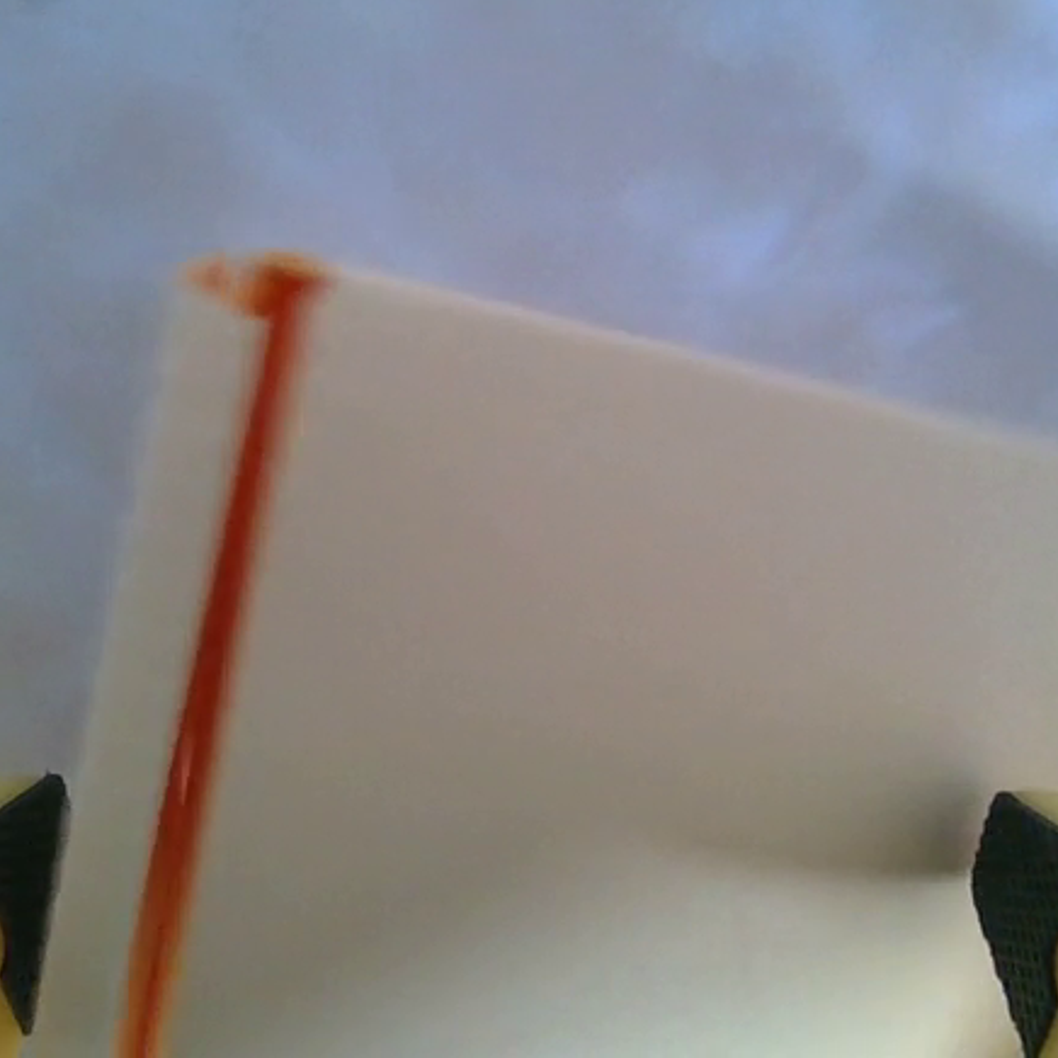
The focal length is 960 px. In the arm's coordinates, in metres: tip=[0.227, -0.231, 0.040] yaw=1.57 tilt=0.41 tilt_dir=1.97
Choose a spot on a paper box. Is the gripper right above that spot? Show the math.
Paper box: at (636, 663)
Spot straight below the gripper: (489, 769)
Gap right in the picture ≈ 0.018 m
Gap up in the picture ≈ 0.009 m
Picture right, in the arm's axes = (cos(yaw), sin(yaw)) = (cos(1.57), sin(1.57)) = (0.001, 1.000)
Picture up, in the arm's axes = (-sin(yaw), cos(yaw)) = (-1.000, 0.001)
Move = gap right × picture right + gap up × picture up = 0.018 × (0.001, 1.000) + 0.009 × (-1.000, 0.001) = (-0.009, 0.018) m
New position = tip + move = (0.227, -0.231) + (-0.009, 0.018) = (0.218, -0.213) m
Distance to move = √((-0.009)² + 0.018²) = 0.02012 m
Lined up (within 0.02 m)? 0.02012 ≥ 0.02, so no
